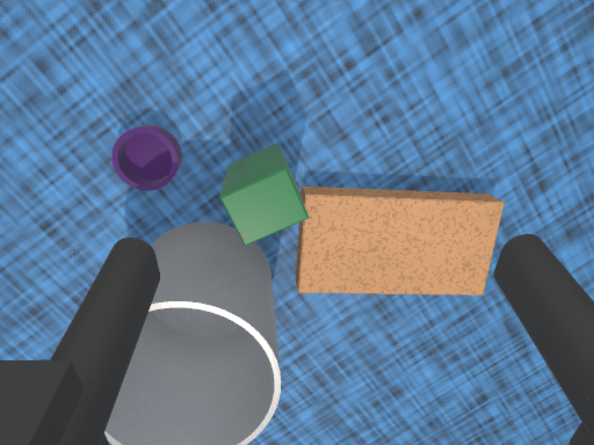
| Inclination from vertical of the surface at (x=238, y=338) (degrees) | 0 deg |
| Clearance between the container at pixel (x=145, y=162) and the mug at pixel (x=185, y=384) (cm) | 2.7 cm |
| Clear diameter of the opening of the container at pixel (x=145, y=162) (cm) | 2.8 cm |
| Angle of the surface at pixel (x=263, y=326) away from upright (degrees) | 0 deg |
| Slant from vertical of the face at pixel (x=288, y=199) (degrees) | 90 deg |
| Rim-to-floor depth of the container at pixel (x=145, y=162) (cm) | 1.3 cm |
